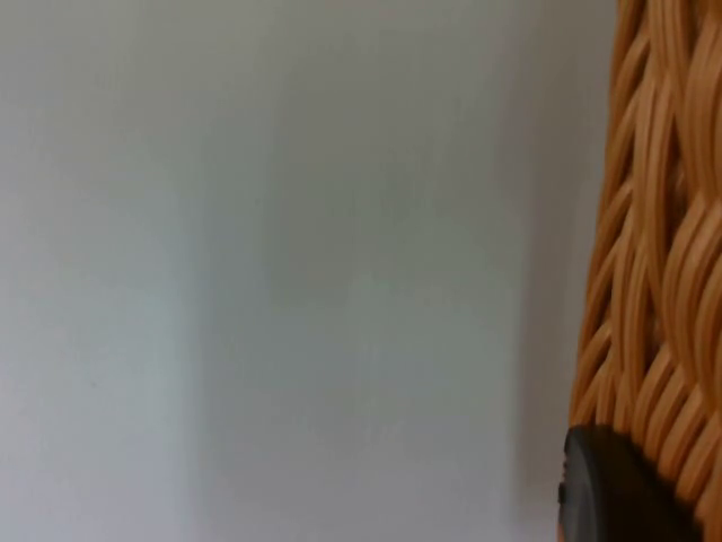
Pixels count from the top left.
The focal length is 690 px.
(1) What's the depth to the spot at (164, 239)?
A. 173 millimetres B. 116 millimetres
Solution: A. 173 millimetres
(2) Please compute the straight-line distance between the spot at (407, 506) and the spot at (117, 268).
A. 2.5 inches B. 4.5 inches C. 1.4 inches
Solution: B. 4.5 inches
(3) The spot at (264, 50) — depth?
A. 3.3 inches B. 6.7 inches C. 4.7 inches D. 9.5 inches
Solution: B. 6.7 inches
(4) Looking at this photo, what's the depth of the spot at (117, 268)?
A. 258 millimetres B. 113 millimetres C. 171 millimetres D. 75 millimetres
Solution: C. 171 millimetres
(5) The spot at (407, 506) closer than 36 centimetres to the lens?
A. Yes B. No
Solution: A. Yes
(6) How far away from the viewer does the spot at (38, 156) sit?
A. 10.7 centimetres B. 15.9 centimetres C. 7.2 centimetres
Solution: B. 15.9 centimetres
